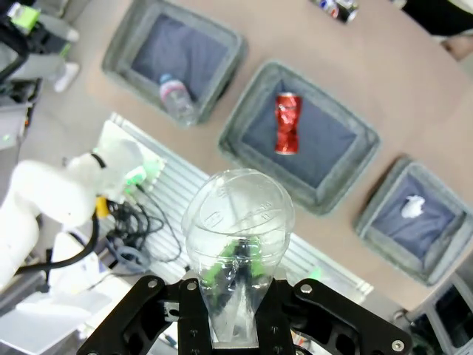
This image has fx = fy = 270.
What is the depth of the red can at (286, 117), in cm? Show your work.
Actual size ≈ 12.6 cm
Edge pixels: (284, 154), (289, 92)
Size in the image = √((289 − 284)² + (154 − 92)²) = 62 px
Distance = focal length × actual size / size in the image = 270 × 12.6 / 62 = 54.9 cm
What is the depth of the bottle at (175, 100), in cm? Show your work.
Actual size ≈ 5.4 cm
Edge pixels: (165, 106), (189, 94)
Size in the image = √((189 − 165)² + (106 − 94)²) = 27 px
Distance = focal length × actual size / size in the image = 270 × 5.4 / 27 = 54.0 cm
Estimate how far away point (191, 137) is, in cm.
63.4
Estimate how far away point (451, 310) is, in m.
1.161
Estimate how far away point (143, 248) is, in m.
0.927
